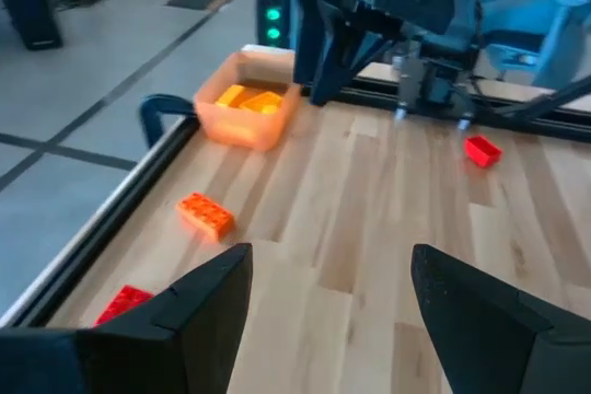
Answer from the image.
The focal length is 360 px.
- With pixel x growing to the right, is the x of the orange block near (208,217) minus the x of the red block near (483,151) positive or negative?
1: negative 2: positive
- 1: negative
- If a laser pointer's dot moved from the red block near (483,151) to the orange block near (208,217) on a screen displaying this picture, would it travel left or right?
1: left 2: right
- 1: left
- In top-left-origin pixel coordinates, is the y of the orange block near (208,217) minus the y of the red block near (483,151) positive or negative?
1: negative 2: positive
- 2: positive
